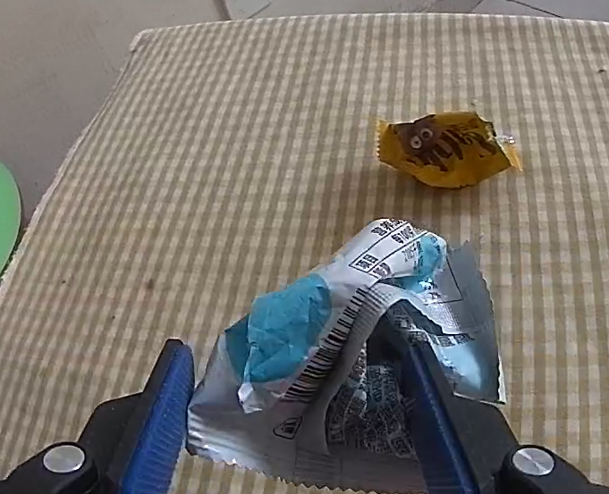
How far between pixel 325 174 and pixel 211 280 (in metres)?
0.090

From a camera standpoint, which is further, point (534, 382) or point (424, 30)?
point (424, 30)

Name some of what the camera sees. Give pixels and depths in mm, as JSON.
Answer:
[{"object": "creased silver-blue wrapper", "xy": [349, 335], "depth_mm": 111}, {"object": "small yellow wrapper", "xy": [443, 154], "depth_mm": 286}]

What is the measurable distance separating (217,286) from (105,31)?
1.460ft

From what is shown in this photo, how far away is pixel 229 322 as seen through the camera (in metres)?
0.278

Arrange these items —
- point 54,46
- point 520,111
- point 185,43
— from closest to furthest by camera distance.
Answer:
point 520,111, point 185,43, point 54,46

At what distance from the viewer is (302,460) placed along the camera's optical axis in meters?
0.113

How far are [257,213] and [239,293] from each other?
0.170ft

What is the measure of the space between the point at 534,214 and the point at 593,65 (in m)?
0.137

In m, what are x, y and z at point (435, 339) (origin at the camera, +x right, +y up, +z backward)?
(0.028, -0.020, -0.114)

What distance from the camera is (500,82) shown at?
1.075 feet

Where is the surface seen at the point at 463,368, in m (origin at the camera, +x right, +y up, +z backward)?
(0.035, -0.027, -0.114)

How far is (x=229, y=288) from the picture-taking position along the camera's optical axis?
290 millimetres

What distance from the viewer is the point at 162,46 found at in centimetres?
44.6

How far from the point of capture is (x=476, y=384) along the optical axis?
0.373 ft

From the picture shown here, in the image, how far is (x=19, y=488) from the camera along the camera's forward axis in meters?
0.067

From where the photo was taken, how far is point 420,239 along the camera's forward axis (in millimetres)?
129

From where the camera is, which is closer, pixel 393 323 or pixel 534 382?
pixel 393 323
